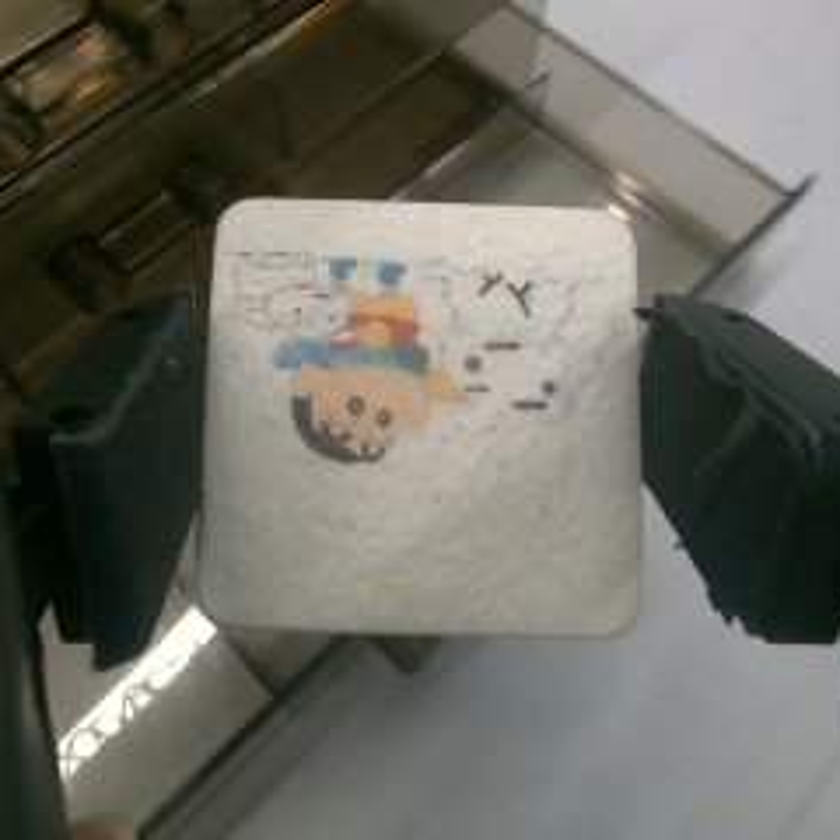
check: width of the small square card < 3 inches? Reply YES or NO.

YES

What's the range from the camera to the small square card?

about 4.1 inches

